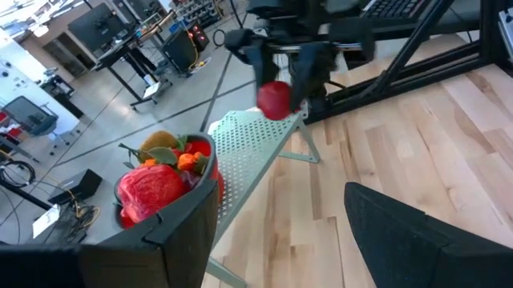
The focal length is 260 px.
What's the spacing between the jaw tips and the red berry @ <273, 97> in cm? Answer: 20.6
